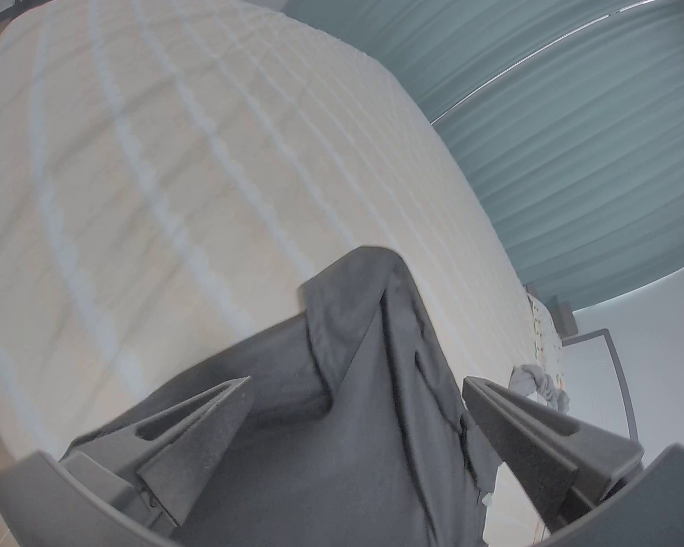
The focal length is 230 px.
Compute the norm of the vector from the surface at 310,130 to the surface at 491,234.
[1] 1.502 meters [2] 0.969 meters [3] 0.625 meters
[2] 0.969 meters
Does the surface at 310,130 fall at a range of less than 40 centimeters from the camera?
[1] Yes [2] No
[1] Yes
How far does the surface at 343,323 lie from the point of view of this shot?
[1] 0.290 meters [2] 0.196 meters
[2] 0.196 meters
